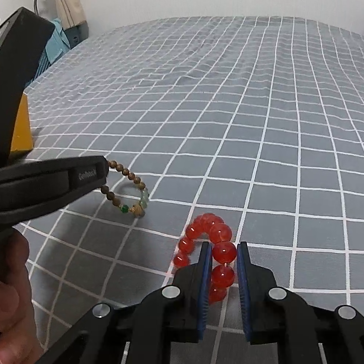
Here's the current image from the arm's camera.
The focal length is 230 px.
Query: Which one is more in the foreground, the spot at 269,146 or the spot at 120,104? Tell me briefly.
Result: The spot at 269,146 is closest.
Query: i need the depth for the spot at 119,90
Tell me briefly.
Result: Roughly 48.2 cm from the viewpoint.
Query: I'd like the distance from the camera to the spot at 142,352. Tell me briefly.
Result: Close to 4.6 cm.
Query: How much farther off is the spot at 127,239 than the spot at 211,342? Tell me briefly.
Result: 7.4 cm.
